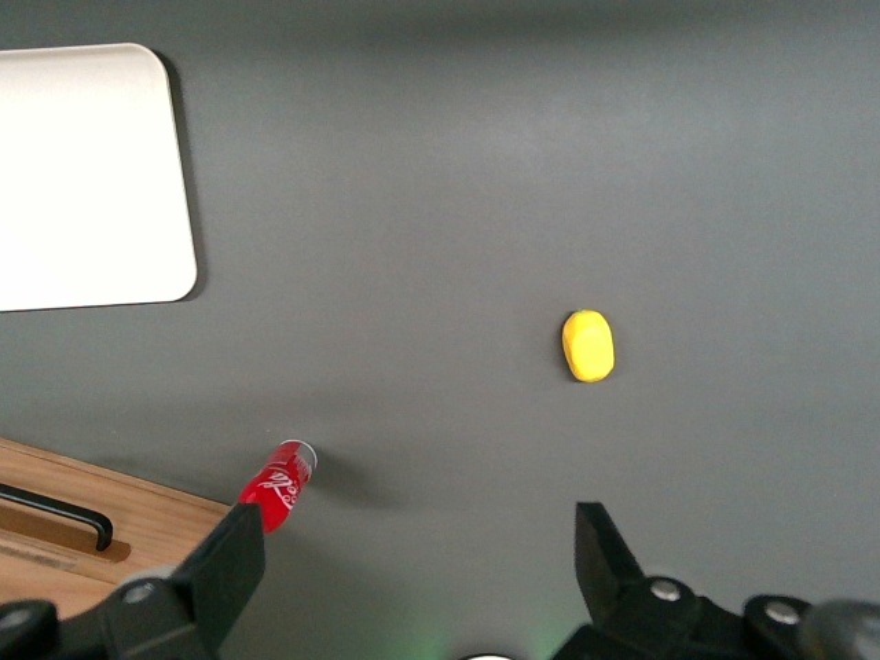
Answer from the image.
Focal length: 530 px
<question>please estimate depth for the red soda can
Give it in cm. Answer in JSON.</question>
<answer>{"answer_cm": 58.5}</answer>
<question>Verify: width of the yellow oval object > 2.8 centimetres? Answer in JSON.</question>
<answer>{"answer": true}</answer>
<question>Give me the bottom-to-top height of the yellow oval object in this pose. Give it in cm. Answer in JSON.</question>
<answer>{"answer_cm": 4.1}</answer>
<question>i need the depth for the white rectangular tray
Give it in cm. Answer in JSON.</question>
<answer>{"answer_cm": 57.8}</answer>
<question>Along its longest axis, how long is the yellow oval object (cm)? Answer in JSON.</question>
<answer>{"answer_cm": 7.9}</answer>
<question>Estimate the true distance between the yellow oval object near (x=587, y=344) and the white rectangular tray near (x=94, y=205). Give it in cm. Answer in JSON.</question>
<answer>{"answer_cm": 56.2}</answer>
